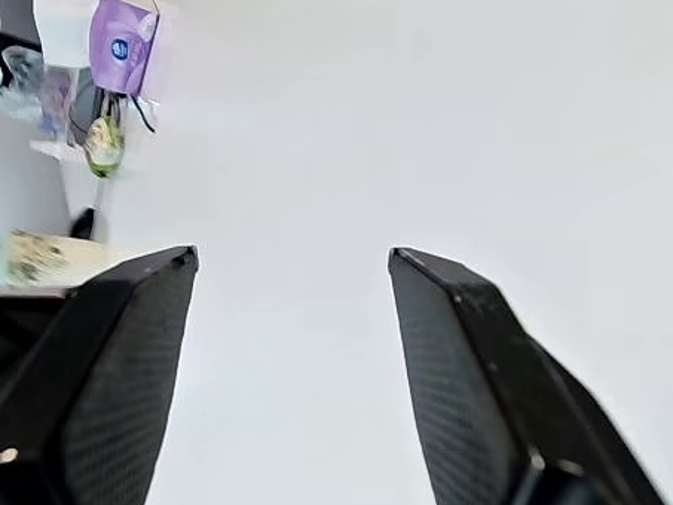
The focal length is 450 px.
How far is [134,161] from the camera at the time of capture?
64.4cm

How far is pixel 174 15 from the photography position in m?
0.55

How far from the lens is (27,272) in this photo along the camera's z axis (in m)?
0.65

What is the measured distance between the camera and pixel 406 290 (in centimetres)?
9.3

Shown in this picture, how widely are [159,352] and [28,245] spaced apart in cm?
72.6

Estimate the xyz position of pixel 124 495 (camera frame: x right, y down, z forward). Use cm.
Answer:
(-3.1, 3.5, 6.4)

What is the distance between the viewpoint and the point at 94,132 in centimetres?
69.5

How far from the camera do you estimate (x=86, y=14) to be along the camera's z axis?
591 mm

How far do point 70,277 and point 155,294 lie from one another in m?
0.73

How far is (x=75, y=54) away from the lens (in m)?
0.62

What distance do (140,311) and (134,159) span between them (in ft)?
2.14

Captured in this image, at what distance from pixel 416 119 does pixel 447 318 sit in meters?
0.17

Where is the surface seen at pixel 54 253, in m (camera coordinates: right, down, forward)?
(-0.443, 0.001, 0.678)

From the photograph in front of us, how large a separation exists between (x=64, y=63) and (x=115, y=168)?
0.17m

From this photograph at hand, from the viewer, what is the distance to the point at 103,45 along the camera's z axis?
58.9cm

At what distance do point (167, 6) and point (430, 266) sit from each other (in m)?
0.65

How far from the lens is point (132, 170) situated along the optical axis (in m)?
0.64

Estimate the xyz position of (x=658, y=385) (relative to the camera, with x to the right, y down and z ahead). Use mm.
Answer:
(93, 38, 138)
